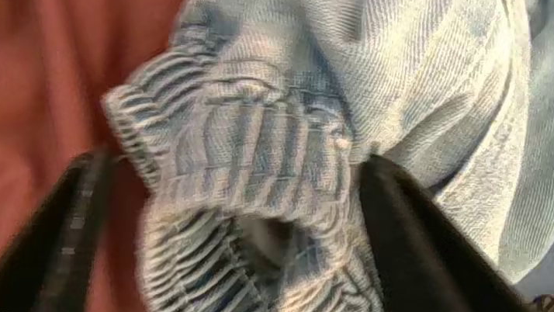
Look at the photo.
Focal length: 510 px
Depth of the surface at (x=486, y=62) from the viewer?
18.0cm
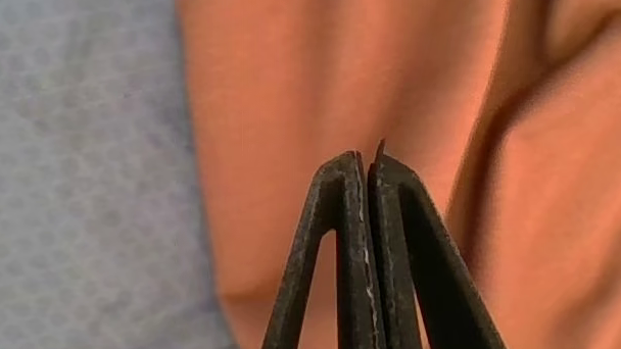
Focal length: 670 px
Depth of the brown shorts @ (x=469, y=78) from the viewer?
24.2cm
